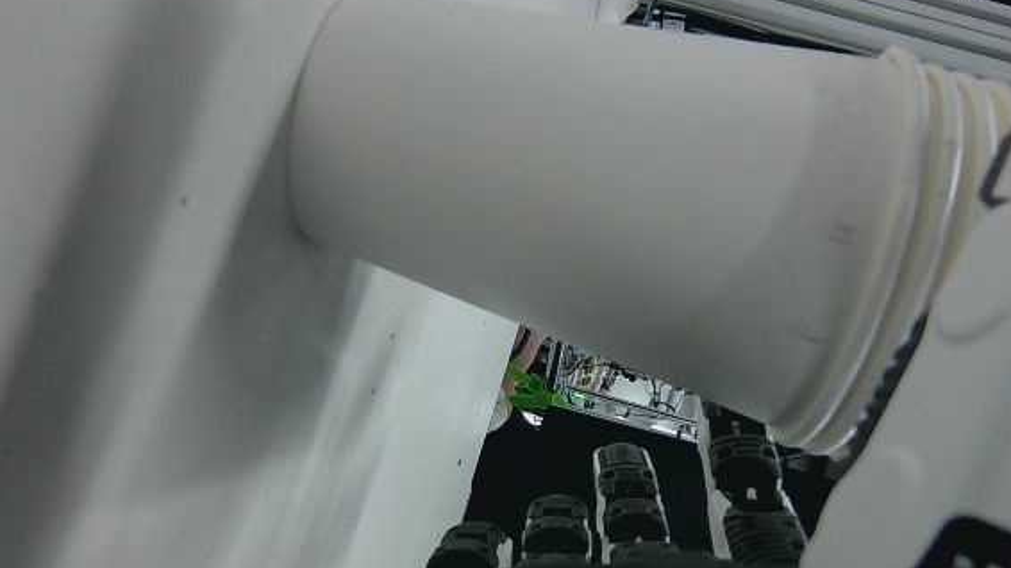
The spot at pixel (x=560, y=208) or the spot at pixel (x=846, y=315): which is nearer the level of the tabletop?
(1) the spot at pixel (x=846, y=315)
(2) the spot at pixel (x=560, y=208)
(2)
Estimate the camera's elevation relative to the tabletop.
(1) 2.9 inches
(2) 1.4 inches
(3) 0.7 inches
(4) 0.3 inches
(1)
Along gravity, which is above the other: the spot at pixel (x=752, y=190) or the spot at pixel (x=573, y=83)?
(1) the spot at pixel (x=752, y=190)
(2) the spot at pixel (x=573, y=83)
(1)
